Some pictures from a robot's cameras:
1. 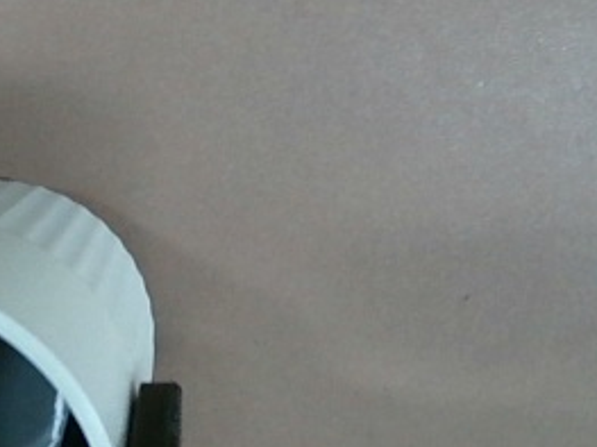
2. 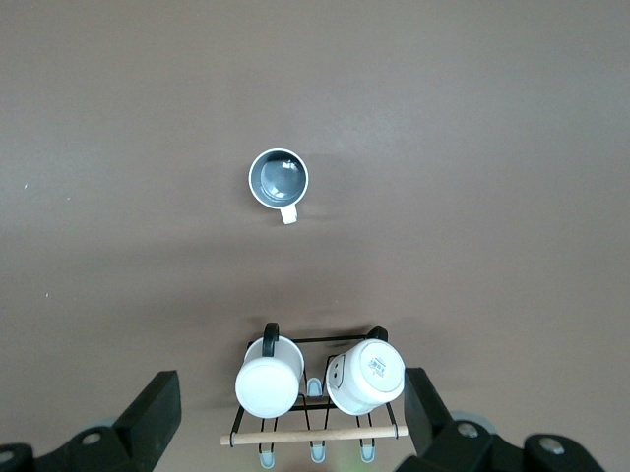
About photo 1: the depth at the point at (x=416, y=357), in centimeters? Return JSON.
{"value_cm": 23.5}

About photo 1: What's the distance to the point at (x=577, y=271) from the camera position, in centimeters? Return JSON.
{"value_cm": 23.6}

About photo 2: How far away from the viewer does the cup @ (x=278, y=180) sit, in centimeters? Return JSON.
{"value_cm": 60.7}

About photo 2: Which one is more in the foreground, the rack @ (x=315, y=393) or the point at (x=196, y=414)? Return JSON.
{"value": "rack @ (x=315, y=393)"}

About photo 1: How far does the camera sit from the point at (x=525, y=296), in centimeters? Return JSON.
{"value_cm": 23.6}

